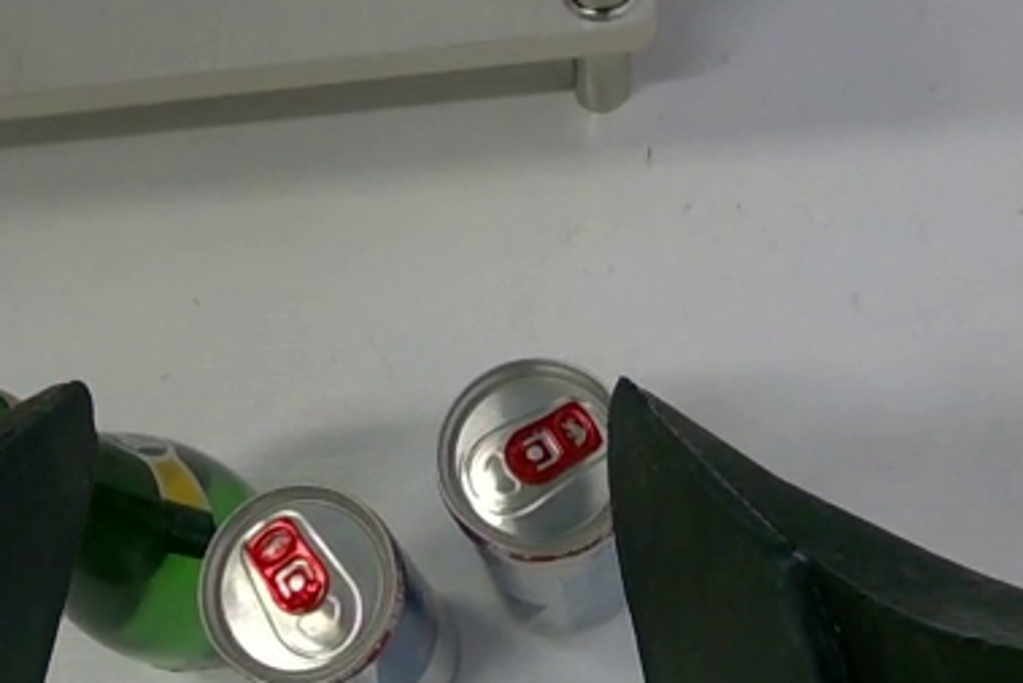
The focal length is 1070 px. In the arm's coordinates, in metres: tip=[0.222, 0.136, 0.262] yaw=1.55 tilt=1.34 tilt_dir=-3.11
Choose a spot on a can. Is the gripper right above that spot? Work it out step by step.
Can: pixel (317, 606)
Going straight down, the gripper lands at: (528, 655)
Gap right in the image ≈ -0.040 m
Gap up in the image ≈ -0.004 m
Image right, in the arm's axes = (cos(yaw), sin(yaw)) = (cos(1.55), sin(1.55)) = (0.021, 1.000)
Image up, in the arm's axes = (-sin(yaw), cos(yaw)) = (-1.000, 0.021)
Move = gap right · image right + gap up · image up = -0.040 · (0.021, 1.000) + (-0.004) · (-1.000, 0.021) = (0.003, -0.040) m
Goal = tip + move = (0.222, 0.136) + (0.003, -0.040) = (0.225, 0.096) m
Length of the move = √(0.003² + (-0.040)²) = 0.040 m
Lined up (within 0.02 m)? 0.040 ≥ 0.02, so no
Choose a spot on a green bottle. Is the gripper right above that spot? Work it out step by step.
Green bottle: pixel (160, 492)
Going straight down, the gripper lands at: (528, 655)
Gap right in the image ≈ -0.090 m
Gap up in the image ≈ 0.031 m
Image right, in the arm's axes = (cos(yaw), sin(yaw)) = (cos(1.55), sin(1.55)) = (0.021, 1.000)
Image up, in the arm's axes = (-sin(yaw), cos(yaw)) = (-1.000, 0.021)
Move = gap right · image right + gap up · image up = -0.090 · (0.021, 1.000) + 0.031 · (-1.000, 0.021) = (-0.033, -0.089) m
Goal = tip + move = (0.222, 0.136) + (-0.033, -0.089) = (0.189, 0.047) m
Length of the move = √((-0.033)² + (-0.089)²) = 0.095 m
Lined up (within 0.02 m)? 0.095 ≥ 0.02, so no
